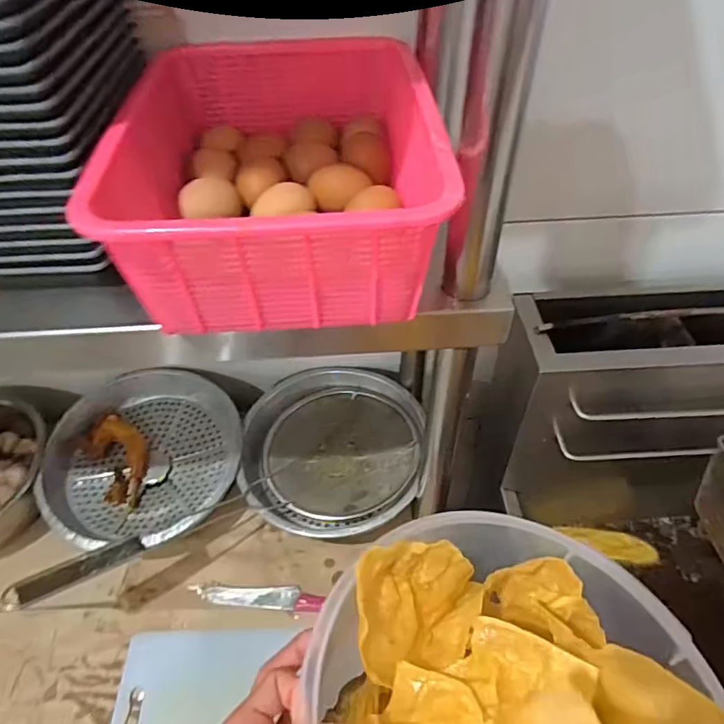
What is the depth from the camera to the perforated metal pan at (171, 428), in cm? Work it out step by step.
Edges: (41, 460), (239, 459)
Real size across the view ≈ 27.0 cm
Size in the image = sqrt((239 - 41)^2 + (460 - 459)^2) = 198 px
Focal length ≈ 530 px
Depth = focal length * real size / size in the image = 530 * 27.0 / 198 = 72.3 cm
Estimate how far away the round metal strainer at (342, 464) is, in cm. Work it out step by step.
Edges: (241, 453), (425, 453)
Real size across the view ≈ 26.0 cm
Size in the image = 425 - 241 = 184 px
Depth = focal length * real size / size in the image = 530 * 26.0 / 184 = 74.9 cm
